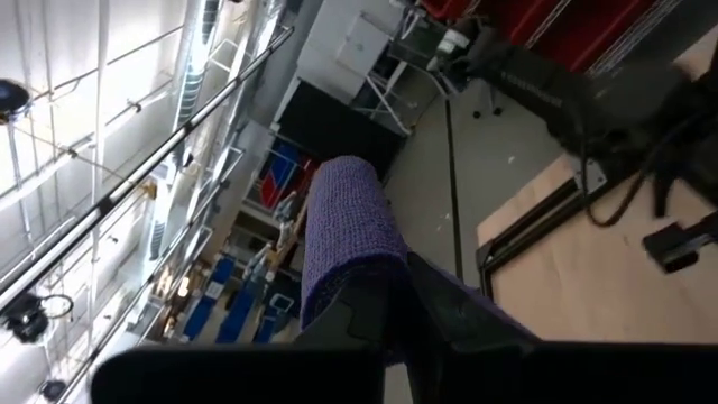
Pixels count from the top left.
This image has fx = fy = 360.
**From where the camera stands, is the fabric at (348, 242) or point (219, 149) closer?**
That's the fabric at (348, 242).

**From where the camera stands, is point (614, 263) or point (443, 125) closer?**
That's point (614, 263).

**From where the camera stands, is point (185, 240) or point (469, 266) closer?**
That's point (469, 266).

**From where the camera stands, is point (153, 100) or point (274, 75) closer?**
That's point (153, 100).

